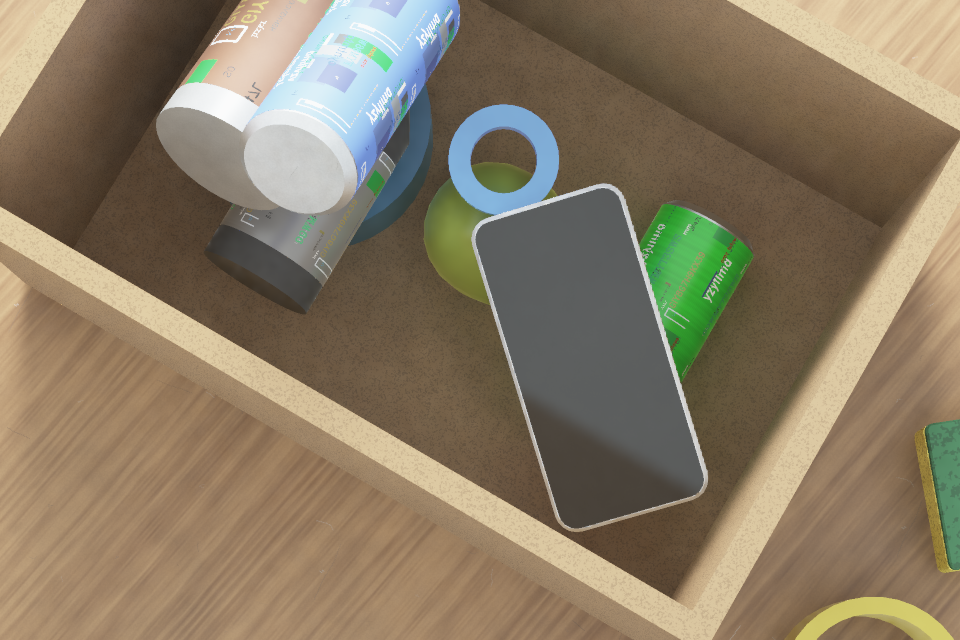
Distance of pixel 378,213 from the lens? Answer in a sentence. It's 3.9 feet away.
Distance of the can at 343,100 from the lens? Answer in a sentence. It's 3.3 feet away.
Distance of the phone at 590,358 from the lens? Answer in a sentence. It's 3.8 feet away.
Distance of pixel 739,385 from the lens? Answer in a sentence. It's 4.0 feet away.
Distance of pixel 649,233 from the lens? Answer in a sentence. It's 4.0 feet away.
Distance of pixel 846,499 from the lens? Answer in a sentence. It's 4.0 feet away.
